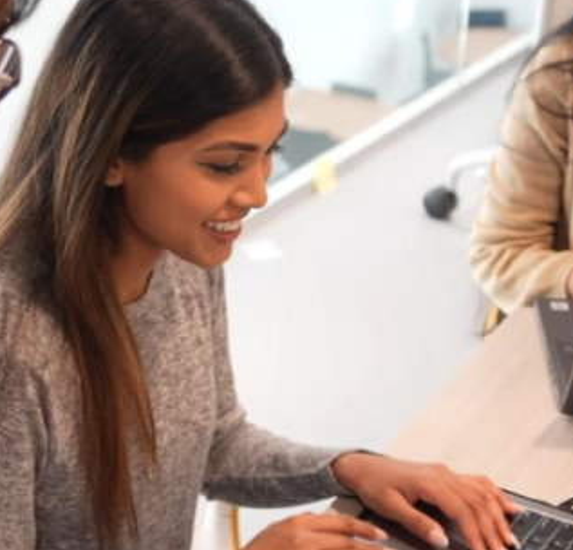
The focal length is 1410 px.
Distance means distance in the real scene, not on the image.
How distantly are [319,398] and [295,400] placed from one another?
1.9 inches

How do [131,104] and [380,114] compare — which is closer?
[131,104]

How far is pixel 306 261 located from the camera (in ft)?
11.1

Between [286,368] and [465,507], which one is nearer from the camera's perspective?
[465,507]

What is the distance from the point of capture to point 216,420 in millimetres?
1496

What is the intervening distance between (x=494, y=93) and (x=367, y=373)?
1873mm

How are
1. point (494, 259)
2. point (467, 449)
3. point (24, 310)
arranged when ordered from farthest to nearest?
point (494, 259), point (467, 449), point (24, 310)

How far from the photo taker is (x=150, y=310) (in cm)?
136

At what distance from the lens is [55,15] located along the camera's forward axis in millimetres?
2733

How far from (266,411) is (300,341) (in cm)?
31

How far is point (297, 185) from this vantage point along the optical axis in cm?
373

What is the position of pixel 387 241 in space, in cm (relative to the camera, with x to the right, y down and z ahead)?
(25, -8, 351)

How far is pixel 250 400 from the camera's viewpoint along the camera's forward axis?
2.81m

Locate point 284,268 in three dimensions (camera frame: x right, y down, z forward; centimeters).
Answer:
(0, -1, 336)

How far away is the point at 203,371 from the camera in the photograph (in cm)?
141

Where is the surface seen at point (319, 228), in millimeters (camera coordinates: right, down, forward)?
(83, -116, 3568)

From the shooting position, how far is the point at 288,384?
2.88 metres

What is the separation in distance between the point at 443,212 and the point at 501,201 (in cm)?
163

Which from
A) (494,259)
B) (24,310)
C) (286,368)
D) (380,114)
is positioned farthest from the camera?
(380,114)

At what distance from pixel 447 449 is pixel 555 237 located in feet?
2.07

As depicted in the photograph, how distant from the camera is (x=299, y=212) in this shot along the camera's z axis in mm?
3659

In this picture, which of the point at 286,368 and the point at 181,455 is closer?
the point at 181,455

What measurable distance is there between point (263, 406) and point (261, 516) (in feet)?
1.28
